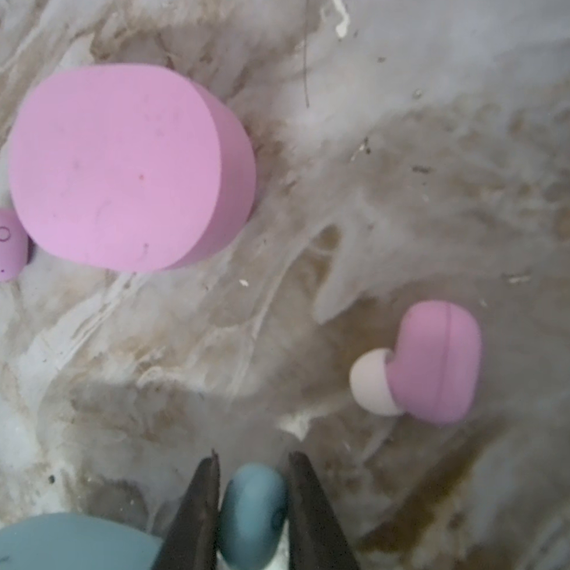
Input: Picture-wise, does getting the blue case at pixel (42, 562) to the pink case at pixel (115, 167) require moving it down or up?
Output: up
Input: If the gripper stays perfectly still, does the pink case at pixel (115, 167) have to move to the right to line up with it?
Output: Yes.
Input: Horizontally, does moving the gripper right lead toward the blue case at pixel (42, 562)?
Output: No.
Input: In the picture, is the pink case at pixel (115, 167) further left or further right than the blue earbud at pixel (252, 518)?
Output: left
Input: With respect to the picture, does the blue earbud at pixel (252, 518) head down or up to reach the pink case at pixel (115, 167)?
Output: up
